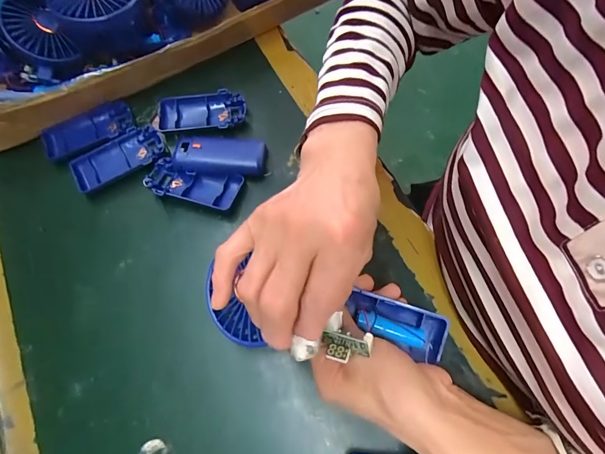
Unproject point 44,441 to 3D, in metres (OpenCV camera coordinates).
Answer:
(-0.202, 0.168, 0.273)

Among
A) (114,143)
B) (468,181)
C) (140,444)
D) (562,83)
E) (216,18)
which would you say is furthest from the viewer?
(216,18)

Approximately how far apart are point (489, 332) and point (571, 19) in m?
0.22

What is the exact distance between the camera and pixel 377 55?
10.23 inches

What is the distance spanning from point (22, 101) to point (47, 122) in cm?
3.2

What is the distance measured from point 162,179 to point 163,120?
0.08 m

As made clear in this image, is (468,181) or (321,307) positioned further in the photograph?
(468,181)

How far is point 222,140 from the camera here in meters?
0.37

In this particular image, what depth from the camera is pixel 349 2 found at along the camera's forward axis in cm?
28.8

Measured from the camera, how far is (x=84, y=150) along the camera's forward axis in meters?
0.37

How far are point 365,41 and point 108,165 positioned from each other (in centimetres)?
28.7

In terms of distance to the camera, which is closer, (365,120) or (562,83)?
(562,83)

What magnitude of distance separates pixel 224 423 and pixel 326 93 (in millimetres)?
266

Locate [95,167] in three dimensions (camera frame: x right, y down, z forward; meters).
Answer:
(-0.220, -0.064, 0.370)

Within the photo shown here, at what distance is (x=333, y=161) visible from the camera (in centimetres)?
21.8

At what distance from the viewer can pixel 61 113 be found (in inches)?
15.10

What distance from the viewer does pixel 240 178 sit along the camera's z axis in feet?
1.15

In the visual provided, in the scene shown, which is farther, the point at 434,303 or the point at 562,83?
the point at 434,303

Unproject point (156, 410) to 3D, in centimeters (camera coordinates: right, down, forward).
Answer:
(-11.7, 14.7, 28.0)

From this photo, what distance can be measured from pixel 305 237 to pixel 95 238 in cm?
26.5

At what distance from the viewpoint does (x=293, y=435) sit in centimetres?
27.5

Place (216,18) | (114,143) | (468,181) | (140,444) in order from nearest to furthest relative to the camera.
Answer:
(468,181) < (140,444) < (114,143) < (216,18)

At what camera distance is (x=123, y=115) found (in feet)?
1.31
